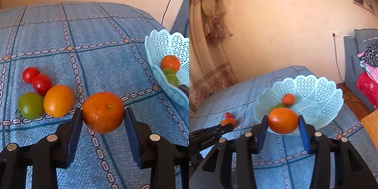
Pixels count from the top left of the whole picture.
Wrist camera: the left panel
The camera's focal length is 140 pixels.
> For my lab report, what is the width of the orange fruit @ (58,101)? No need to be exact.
Just about 4 centimetres.
